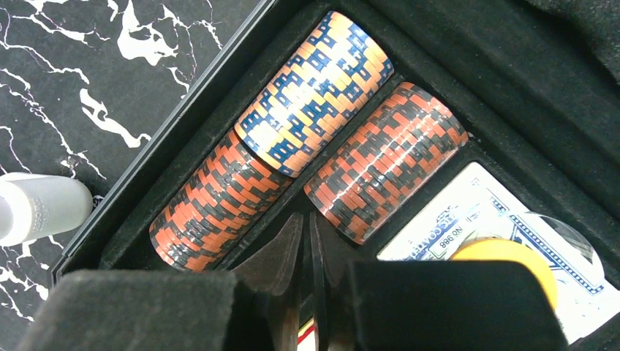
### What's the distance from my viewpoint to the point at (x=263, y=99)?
approximately 13.8 cm

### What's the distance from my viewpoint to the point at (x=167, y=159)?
approximately 15.2 cm

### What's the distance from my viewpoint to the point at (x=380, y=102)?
approximately 14.6 cm

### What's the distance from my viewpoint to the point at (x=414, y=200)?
approximately 15.0 cm

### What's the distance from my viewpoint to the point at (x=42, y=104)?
approximately 20.4 cm

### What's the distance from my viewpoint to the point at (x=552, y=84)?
approximately 10.5 cm

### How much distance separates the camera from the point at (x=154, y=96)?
approximately 19.2 cm

